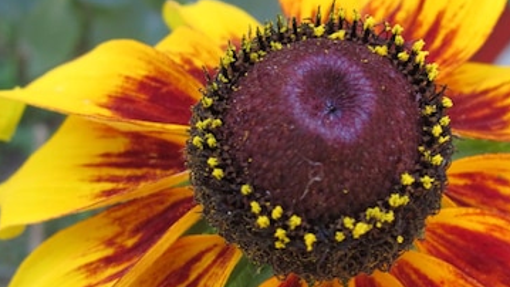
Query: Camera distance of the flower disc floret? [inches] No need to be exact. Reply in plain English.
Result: Maybe 5 inches.
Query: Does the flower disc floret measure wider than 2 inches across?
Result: No.
